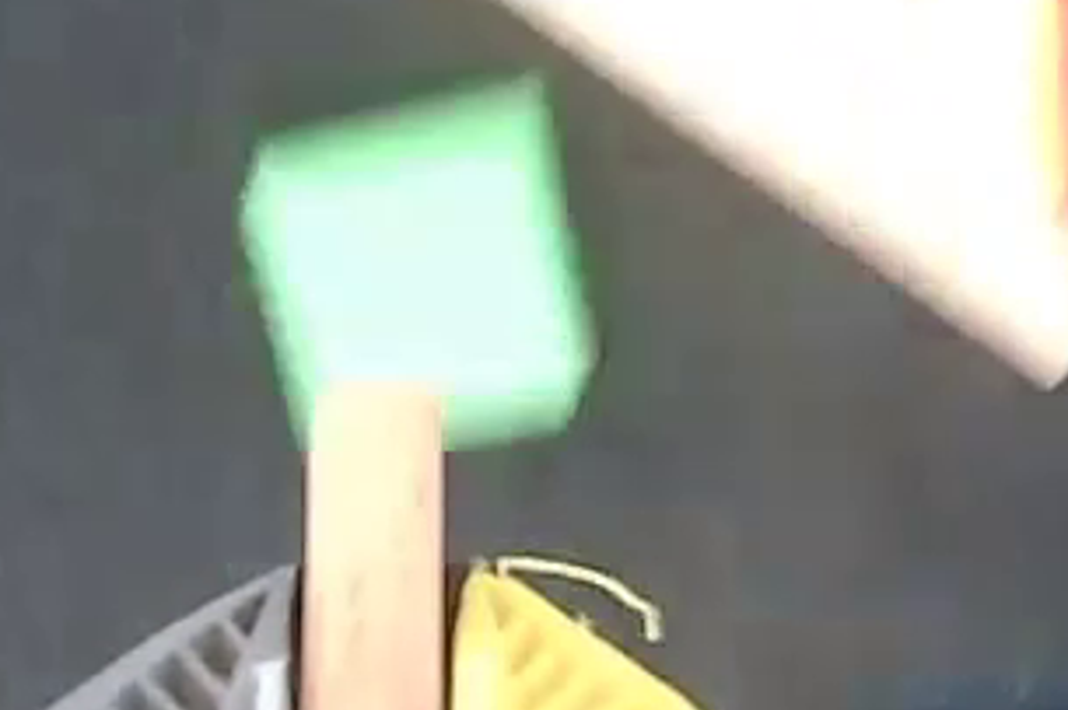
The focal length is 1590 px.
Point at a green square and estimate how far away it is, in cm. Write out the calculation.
Location: (404, 229)
Edge pixels: (265, 308), (571, 248)
Size in pixels = √((571 − 265)² + (308 − 248)²) = 312 px
True size ≈ 3.9 cm
Depth = focal length × true size / size in pixels = 1590 × 3.9 / 312 = 19.9 cm
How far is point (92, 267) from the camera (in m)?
0.20
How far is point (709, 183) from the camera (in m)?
0.19
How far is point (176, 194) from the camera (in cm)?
19.6
